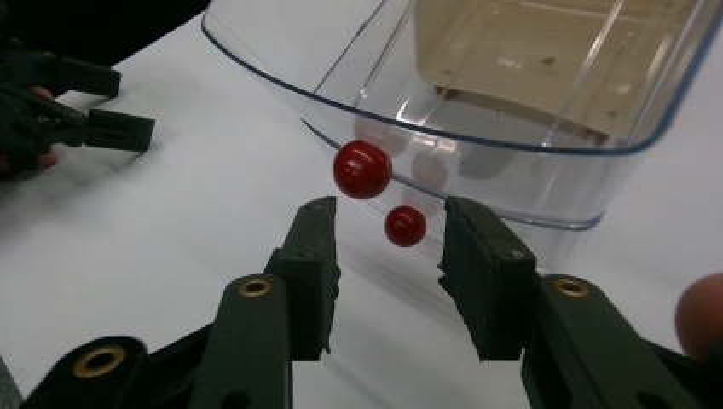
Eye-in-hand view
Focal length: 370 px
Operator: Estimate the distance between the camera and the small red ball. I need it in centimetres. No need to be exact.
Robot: The camera is separated from the small red ball by 15 cm.
